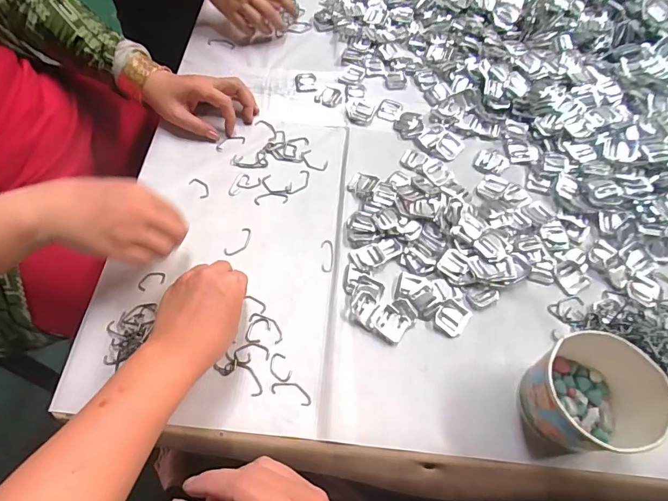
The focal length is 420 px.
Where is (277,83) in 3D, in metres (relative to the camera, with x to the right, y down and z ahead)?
(-0.086, -0.248, 0.623)

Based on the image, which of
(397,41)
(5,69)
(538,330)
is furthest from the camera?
(397,41)

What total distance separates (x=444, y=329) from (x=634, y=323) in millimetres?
185

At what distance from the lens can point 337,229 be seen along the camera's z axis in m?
0.496

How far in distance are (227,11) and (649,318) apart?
68.0 cm

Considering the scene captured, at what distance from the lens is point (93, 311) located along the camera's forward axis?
43.0 cm

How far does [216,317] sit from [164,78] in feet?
1.196

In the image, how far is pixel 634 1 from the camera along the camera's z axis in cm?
66.1

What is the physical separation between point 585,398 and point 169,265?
1.420 feet

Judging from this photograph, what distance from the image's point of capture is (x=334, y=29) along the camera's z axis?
0.687 m

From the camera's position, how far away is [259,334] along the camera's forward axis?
429 millimetres

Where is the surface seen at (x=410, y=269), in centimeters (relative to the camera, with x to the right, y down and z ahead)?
(8.2, 2.1, 47.1)

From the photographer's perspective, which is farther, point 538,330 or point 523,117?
point 523,117

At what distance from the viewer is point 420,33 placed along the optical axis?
2.217 ft

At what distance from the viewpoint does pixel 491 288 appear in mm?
466

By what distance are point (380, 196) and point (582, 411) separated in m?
0.292

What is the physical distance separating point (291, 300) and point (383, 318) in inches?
3.87

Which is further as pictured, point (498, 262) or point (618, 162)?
point (618, 162)

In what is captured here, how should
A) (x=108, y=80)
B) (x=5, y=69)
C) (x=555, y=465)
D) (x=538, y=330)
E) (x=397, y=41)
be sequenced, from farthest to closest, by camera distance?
(x=397, y=41) > (x=108, y=80) > (x=5, y=69) > (x=538, y=330) > (x=555, y=465)

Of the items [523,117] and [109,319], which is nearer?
[109,319]

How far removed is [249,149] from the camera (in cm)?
55.3

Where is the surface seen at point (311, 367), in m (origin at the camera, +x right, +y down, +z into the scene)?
(-0.023, 0.116, 0.417)

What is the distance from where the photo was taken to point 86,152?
0.598 m
